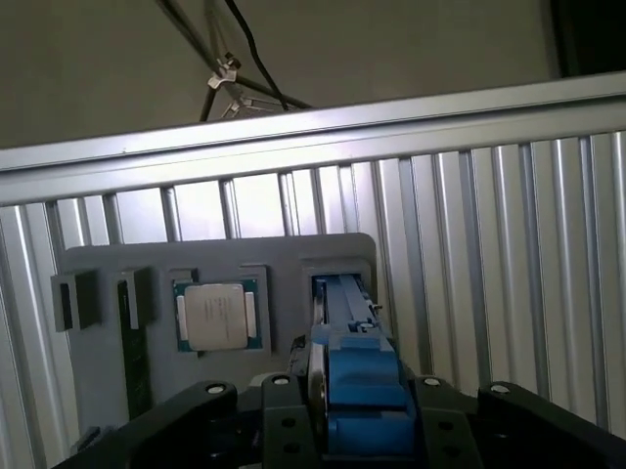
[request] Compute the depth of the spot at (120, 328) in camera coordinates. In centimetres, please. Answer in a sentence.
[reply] The depth of the spot at (120, 328) is 22.8 cm.
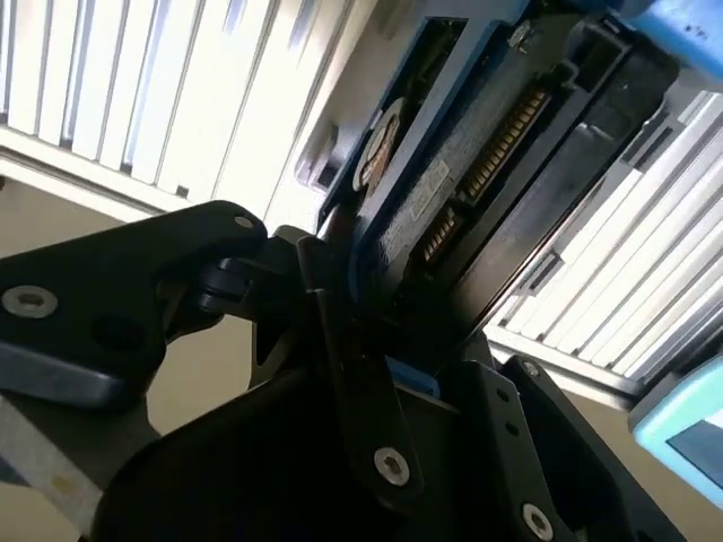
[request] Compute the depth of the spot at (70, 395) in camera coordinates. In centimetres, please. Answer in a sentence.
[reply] The depth of the spot at (70, 395) is 6.2 cm.
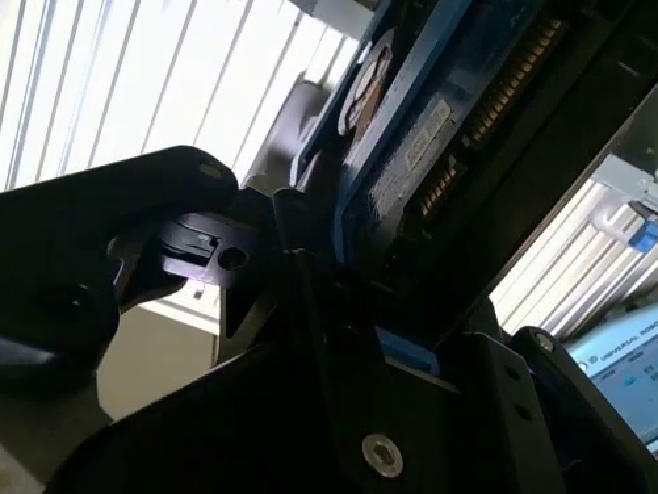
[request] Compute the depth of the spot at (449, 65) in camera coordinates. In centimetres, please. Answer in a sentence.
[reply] The depth of the spot at (449, 65) is 10.6 cm.
